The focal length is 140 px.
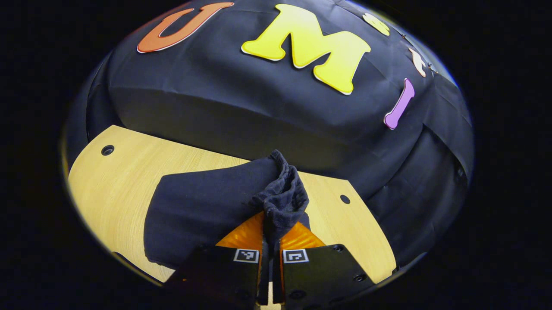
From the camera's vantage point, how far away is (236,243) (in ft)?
0.25

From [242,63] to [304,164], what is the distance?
16.27 inches

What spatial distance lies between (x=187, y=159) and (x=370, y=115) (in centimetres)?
63.3

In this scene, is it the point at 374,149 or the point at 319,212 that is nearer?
the point at 319,212

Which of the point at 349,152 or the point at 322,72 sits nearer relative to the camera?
the point at 322,72

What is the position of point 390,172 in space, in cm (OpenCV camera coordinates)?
(68.3, 9.8, 60.4)

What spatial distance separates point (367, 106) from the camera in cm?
36.9

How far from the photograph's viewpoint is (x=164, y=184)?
18.7 cm

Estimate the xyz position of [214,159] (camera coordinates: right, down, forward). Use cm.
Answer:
(-18.2, 0.4, 38.7)

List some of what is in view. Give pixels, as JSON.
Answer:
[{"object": "wooden table", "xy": [125, 172]}, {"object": "jeans", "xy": [206, 211]}]

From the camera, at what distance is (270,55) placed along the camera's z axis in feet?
0.81

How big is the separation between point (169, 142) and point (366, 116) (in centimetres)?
67.0

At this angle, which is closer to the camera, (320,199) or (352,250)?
(352,250)

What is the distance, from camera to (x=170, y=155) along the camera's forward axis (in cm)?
32.7

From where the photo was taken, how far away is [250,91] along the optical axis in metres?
0.30

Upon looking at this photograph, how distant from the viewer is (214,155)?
15.47 inches

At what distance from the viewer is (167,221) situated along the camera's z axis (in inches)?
5.31

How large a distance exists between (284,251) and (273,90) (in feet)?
1.16
